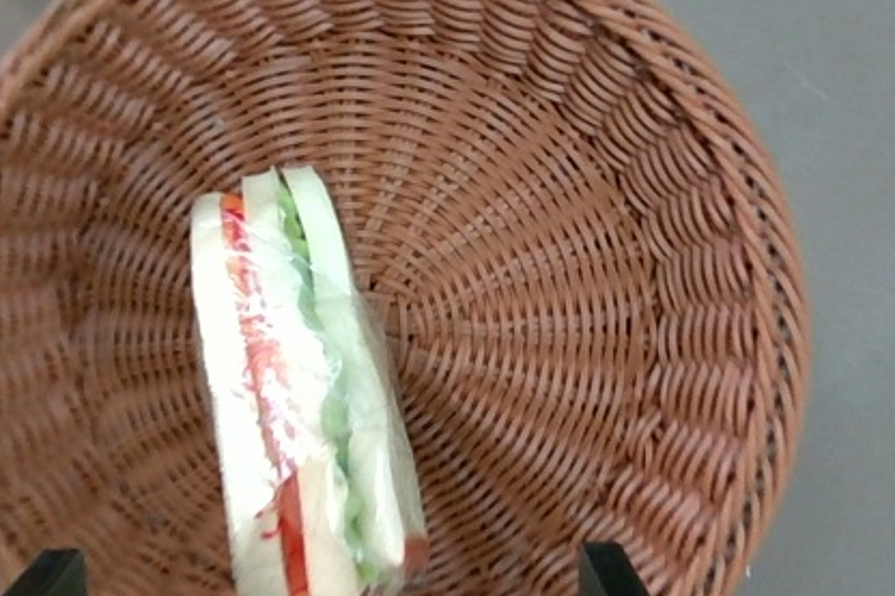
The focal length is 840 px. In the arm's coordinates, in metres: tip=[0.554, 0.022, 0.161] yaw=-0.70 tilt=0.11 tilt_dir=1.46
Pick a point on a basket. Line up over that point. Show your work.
Basket: at (556, 153)
Spot straight below the gripper: (358, 429)
Gap right in the picture ~ 0.066 m
Gap up in the picture ~ 0.077 m
Picture right, in the arm's axes = (cos(yaw), sin(yaw)) = (cos(-0.70), sin(-0.70)) = (0.765, -0.644)
Picture up, in the arm's axes = (-sin(yaw), cos(yaw)) = (0.644, 0.765)
Move = gap right * picture right + gap up * picture up = 0.066 * (0.765, -0.644) + 0.077 * (0.644, 0.765) = (0.100, 0.016) m
Goal = tip + move = (0.554, 0.022) + (0.100, 0.016) = (0.654, 0.038) m
Length of the move = sqrt(0.100**2 + 0.016**2) = 0.101 m
Lined up to begin with (within 0.02 m)? 0.101 >= 0.02, so no
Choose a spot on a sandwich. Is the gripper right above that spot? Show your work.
Sandwich: at (300, 394)
Spot straight below the gripper: (358, 429)
Gap right in the picture ~ -0.017 m
Gap up in the picture ~ 0.008 m
Picture right, in the arm's axes = (cos(yaw), sin(yaw)) = (cos(-0.70), sin(-0.70)) = (0.765, -0.644)
Picture up, in the arm's axes = (-sin(yaw), cos(yaw)) = (0.644, 0.765)
Move = gap right * picture right + gap up * picture up = -0.017 * (0.765, -0.644) + 0.008 * (0.644, 0.765) = (-0.008, 0.017) m
Goal = tip + move = (0.554, 0.022) + (-0.008, 0.017) = (0.546, 0.039) m
Length of the move = sqrt((-0.008)**2 + 0.017**2) = 0.019 m
Lined up (within 0.02 m)? 0.019 < 0.02, so yes
